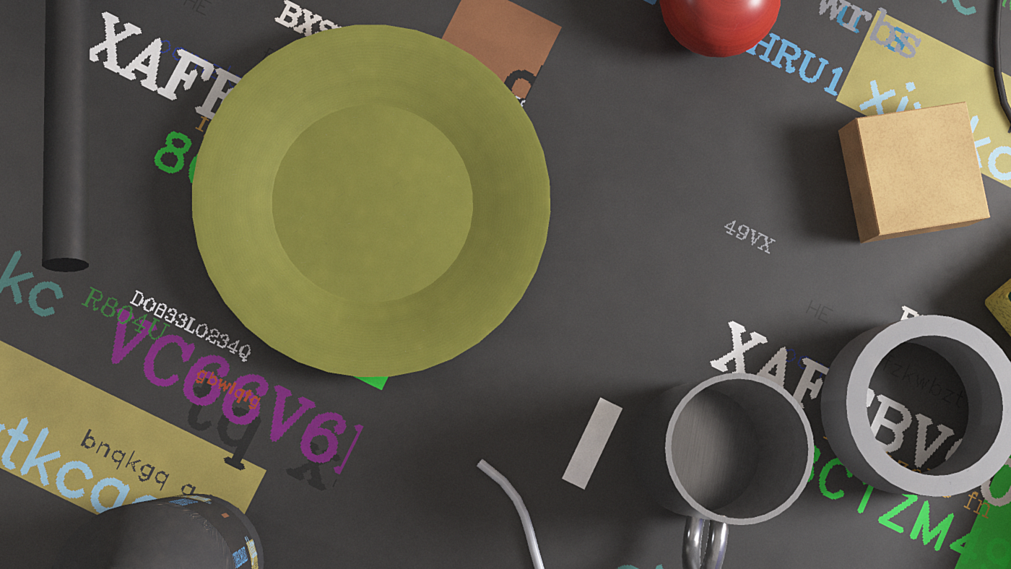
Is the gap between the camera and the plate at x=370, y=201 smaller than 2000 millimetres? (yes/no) Yes.
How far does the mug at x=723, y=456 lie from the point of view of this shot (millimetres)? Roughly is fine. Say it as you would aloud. Eight hundred forty-four millimetres.
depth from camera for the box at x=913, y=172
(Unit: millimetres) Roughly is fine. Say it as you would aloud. Eight hundred forty-one millimetres.
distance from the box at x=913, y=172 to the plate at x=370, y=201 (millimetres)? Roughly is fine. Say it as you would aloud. Three hundred five millimetres.
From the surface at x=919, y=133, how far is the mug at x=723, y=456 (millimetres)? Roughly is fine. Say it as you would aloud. Two hundred thirteen millimetres.
